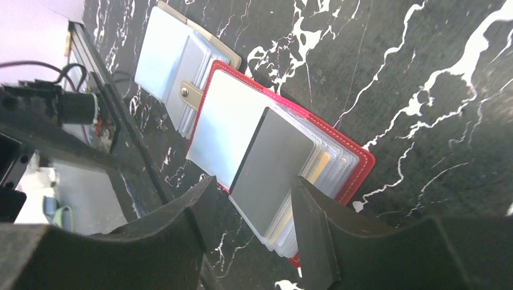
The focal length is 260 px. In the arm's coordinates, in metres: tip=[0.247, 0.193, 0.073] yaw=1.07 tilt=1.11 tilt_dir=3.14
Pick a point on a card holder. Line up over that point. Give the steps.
Card holder: at (358, 162)
Spot straight below the gripper: (311, 174)
Offset right in the picture: about 0.038 m
Offset up in the picture: about 0.010 m
Picture right, in the arm's axes = (cos(yaw), sin(yaw)) = (cos(1.07), sin(1.07)) = (0.480, 0.877)
Picture up, in the arm's axes = (-sin(yaw), cos(yaw)) = (-0.877, 0.480)
Move = offset right * picture right + offset up * picture up = 0.038 * (0.480, 0.877) + 0.010 * (-0.877, 0.480) = (0.009, 0.038) m
Target = tip + move = (0.247, 0.193) + (0.009, 0.038) = (0.256, 0.231) m
Length of the move = sqrt(0.009^2 + 0.038^2) = 0.039 m
Lined up before moving (within 0.02 m)? 0.039 >= 0.02, so no
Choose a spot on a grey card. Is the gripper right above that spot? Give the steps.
Grey card: at (272, 175)
Spot straight below the gripper: (311, 174)
Offset right in the picture: about -0.020 m
Offset up in the picture: about 0.001 m
Picture right, in the arm's axes = (cos(yaw), sin(yaw)) = (cos(1.07), sin(1.07)) = (0.480, 0.877)
Picture up, in the arm's axes = (-sin(yaw), cos(yaw)) = (-0.877, 0.480)
Move = offset right * picture right + offset up * picture up = -0.020 * (0.480, 0.877) + 0.001 * (-0.877, 0.480) = (-0.010, -0.017) m
Target = tip + move = (0.247, 0.193) + (-0.010, -0.017) = (0.237, 0.176) m
Length of the move = sqrt((-0.010)^2 + (-0.017)^2) = 0.01972 m
Lined up (within 0.02 m)? 0.01972 < 0.02, so yes
